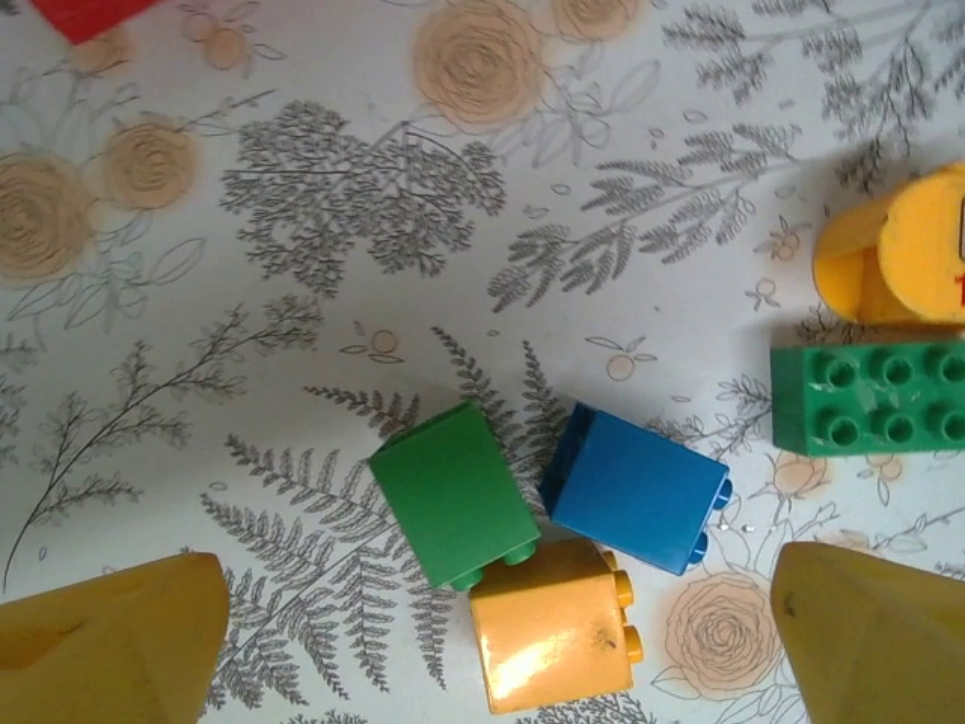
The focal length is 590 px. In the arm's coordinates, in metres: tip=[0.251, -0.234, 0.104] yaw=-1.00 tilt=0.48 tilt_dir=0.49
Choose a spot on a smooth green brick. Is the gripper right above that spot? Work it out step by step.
Smooth green brick: at (453, 495)
Where the gripper would land: (487, 502)
Offset right in the picture ≈ -0.009 m
Offset up in the picture ≈ 0.002 m
Picture right, in the arm's axes = (cos(yaw), sin(yaw)) = (cos(-1.00), sin(-1.00)) = (0.540, -0.841)
Picture up, in the arm's axes = (-sin(yaw), cos(yaw)) = (0.841, 0.540)
Move = offset right * picture right + offset up * picture up = -0.009 * (0.540, -0.841) + 0.002 * (0.841, 0.540) = (-0.003, 0.009) m
Target = tip + move = (0.251, -0.234) + (-0.003, 0.009) = (0.248, -0.225) m
Length of the move = sqrt((-0.003)^2 + 0.009^2) = 0.009 m
Lined up (within 0.02 m)? 0.009 < 0.02, so yes
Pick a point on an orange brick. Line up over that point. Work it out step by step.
Orange brick: at (551, 626)
Where the gripper would land: (487, 502)
Offset right in the picture ≈ 0.016 m
Offset up in the picture ≈ -0.033 m
Picture right, in the arm's axes = (cos(yaw), sin(yaw)) = (cos(-1.00), sin(-1.00)) = (0.540, -0.841)
Picture up, in the arm's axes = (-sin(yaw), cos(yaw)) = (0.841, 0.540)
Move = offset right * picture right + offset up * picture up = 0.016 * (0.540, -0.841) + (-0.033) * (0.841, 0.540) = (-0.019, -0.031) m
Target = tip + move = (0.251, -0.234) + (-0.019, -0.031) = (0.232, -0.265) m
Length of the move = sqrt((-0.019)^2 + (-0.031)^2) = 0.036 m
Already lined up (within 0.02 m)? 0.036 >= 0.02, so no
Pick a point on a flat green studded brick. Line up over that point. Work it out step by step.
Flat green studded brick: at (872, 395)
Where the gripper would land: (487, 502)
Offset right in the picture ≈ 0.110 m
Offset up in the picture ≈ 0.025 m
Picture right, in the arm's axes = (cos(yaw), sin(yaw)) = (cos(-1.00), sin(-1.00)) = (0.540, -0.841)
Picture up, in the arm's axes = (-sin(yaw), cos(yaw)) = (0.841, 0.540)
Move = offset right * picture right + offset up * picture up = 0.110 * (0.540, -0.841) + 0.025 * (0.841, 0.540) = (0.080, -0.079) m
Target = tip + move = (0.251, -0.234) + (0.080, -0.079) = (0.331, -0.313) m
Length of the move = sqrt(0.080^2 + (-0.079)^2) = 0.112 m
Already lined up (within 0.02 m)? 0.112 >= 0.02, so no
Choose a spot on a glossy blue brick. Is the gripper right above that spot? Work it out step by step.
Glossy blue brick: at (634, 490)
Where the gripper would land: (487, 502)
Offset right in the picture ≈ 0.038 m
Offset up in the picture ≈ 0.003 m
Picture right, in the arm's axes = (cos(yaw), sin(yaw)) = (cos(-1.00), sin(-1.00)) = (0.540, -0.841)
Picture up, in the arm's axes = (-sin(yaw), cos(yaw)) = (0.841, 0.540)
Move = offset right * picture right + offset up * picture up = 0.038 * (0.540, -0.841) + 0.003 * (0.841, 0.540) = (0.023, -0.030) m
Target = tip + move = (0.251, -0.234) + (0.023, -0.030) = (0.274, -0.264) m
Length of the move = sqrt(0.023^2 + (-0.030)^2) = 0.038 m
Lined up (within 0.02 m)? 0.038 >= 0.02, so no
